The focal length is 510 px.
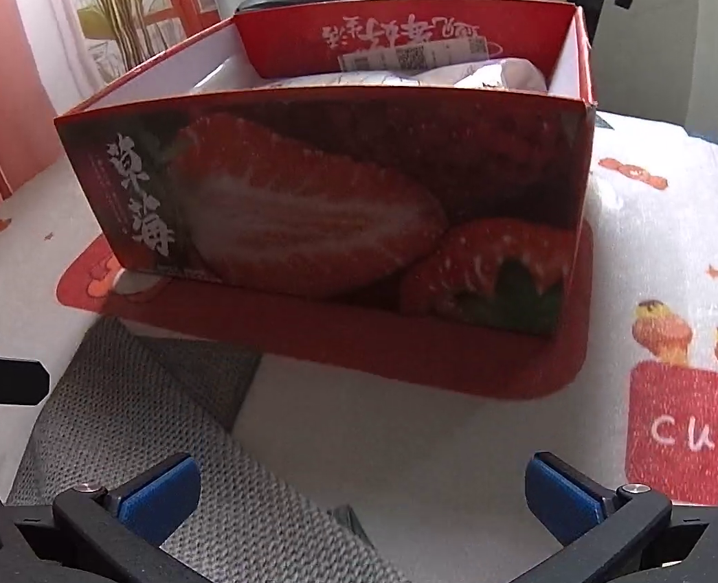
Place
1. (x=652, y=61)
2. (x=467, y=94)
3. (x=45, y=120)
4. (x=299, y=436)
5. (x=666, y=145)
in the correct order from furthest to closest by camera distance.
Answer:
(x=652, y=61), (x=45, y=120), (x=666, y=145), (x=299, y=436), (x=467, y=94)

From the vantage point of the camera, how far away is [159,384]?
24.3cm

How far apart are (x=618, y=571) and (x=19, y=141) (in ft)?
2.286

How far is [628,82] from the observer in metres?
0.964

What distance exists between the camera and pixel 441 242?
230mm

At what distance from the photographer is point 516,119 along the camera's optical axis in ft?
0.582

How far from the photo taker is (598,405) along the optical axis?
0.213 meters

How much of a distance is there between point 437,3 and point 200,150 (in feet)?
0.754

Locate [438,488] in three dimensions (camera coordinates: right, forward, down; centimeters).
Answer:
(3.2, 19.7, 8.0)

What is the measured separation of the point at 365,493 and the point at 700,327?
0.198 meters

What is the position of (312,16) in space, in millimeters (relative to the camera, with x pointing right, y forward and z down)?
(-40, 391, -235)

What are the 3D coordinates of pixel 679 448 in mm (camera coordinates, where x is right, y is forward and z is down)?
(142, 187, 66)

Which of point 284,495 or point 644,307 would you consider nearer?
point 284,495

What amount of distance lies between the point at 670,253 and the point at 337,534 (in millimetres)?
261

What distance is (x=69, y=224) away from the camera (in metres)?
0.427

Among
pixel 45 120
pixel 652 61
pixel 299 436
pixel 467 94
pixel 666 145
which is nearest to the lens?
pixel 467 94

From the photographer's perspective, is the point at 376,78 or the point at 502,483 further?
the point at 376,78

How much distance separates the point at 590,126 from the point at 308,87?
0.112 metres

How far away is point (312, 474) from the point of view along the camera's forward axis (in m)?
0.210

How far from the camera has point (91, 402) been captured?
0.791 ft

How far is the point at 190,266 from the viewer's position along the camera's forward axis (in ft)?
1.031

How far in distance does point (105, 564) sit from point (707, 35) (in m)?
1.127

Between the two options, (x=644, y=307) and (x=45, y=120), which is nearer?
(x=644, y=307)
